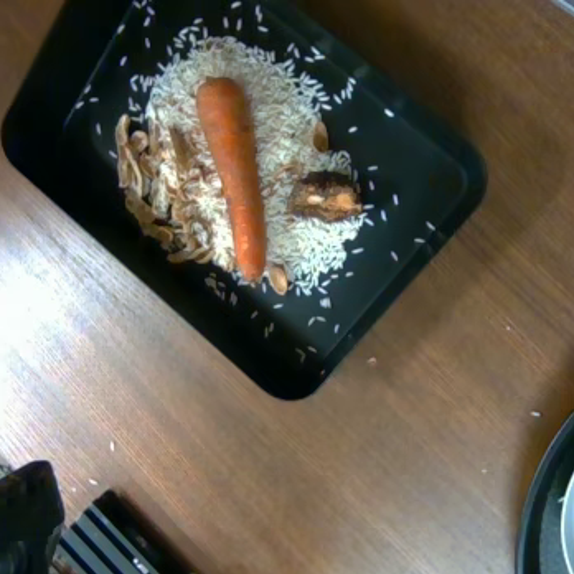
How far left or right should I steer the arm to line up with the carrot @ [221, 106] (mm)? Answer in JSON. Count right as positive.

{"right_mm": -62}

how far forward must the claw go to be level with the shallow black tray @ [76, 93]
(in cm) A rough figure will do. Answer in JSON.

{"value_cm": 32}

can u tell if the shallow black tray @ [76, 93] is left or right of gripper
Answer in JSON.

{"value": "left"}

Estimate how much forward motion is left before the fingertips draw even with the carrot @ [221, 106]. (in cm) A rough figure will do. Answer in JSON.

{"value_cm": 27}

